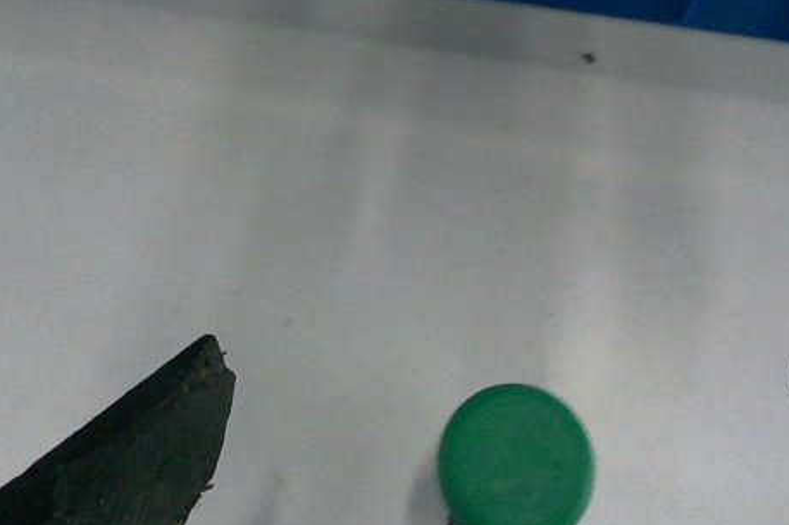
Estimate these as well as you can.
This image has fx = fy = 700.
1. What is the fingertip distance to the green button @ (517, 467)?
6.7 centimeters
